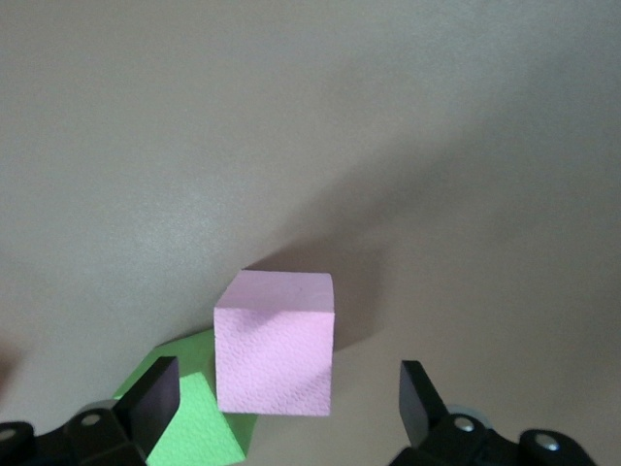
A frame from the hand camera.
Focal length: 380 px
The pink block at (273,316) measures 5.9 cm across.
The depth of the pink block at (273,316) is 18.6 cm.
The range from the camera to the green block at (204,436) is 20.9 cm.
